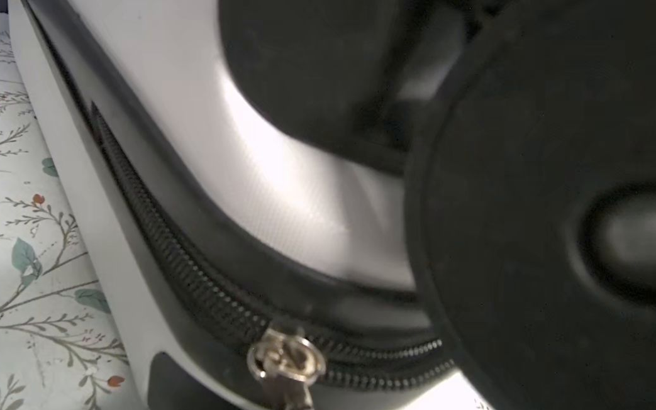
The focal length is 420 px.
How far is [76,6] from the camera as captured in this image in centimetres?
11.4

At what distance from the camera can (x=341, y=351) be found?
0.336 feet

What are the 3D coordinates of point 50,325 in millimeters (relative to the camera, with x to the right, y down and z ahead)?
(-123, 50, 176)

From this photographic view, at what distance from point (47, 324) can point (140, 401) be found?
5.3cm

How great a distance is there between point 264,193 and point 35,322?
152 mm

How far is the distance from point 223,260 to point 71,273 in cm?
14.5

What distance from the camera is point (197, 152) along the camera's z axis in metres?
0.090

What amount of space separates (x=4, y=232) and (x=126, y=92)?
0.515 ft

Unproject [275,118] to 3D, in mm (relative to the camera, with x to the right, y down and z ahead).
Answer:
(-11, -16, 84)

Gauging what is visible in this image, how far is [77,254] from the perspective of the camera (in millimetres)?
208

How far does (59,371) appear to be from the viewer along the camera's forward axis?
0.164 meters

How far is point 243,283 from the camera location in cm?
9.9

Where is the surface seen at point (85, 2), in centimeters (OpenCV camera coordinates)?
(-6.7, -5.2, 10.9)

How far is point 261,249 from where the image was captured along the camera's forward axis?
0.091 metres

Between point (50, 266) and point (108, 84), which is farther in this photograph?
point (50, 266)

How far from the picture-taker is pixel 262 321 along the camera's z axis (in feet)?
0.327

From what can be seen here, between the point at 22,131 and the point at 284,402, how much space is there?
0.260m

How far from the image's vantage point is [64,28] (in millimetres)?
117

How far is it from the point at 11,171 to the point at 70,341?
11.5cm
